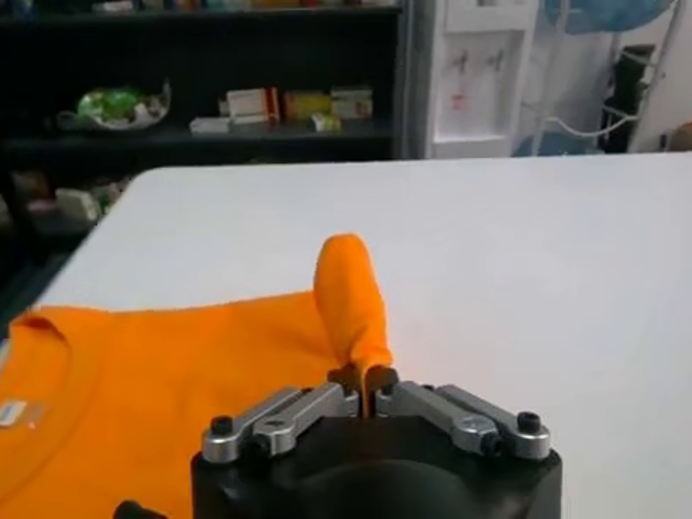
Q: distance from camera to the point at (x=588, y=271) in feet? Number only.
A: 1.3
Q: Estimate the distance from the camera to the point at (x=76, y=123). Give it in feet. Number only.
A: 5.1
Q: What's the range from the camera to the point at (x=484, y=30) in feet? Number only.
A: 4.3
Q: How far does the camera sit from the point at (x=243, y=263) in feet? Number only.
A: 1.3
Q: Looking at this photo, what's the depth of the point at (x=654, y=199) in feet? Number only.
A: 1.6
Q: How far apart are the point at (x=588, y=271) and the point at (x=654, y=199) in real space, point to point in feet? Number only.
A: 0.5
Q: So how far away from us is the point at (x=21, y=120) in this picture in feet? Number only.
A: 5.2
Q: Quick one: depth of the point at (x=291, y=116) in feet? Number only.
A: 5.5
